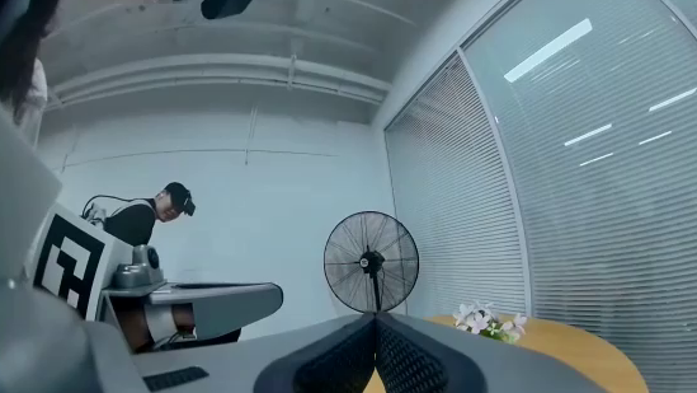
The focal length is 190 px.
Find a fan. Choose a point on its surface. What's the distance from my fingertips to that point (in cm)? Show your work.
Where the fingertips would meet: at (363, 308), depth ≈ 10.7 cm
Fan: at (370, 252), depth ≈ 145.2 cm
Forward = object depth - fingertip depth = 145.2 - 10.7 = 134.5 cm
Right of the fingertips ≈ -3.3 cm
Down from the fingertips ≈ 21.3 cm
Straight-line distance = sqrt(forward^2 + right^2 + down^2) = sqrt(134.5^2 + (-3.3)^2 + 21.3^2) = 136.2 cm
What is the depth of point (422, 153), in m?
1.456
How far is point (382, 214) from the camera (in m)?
1.457
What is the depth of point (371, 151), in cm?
208.2
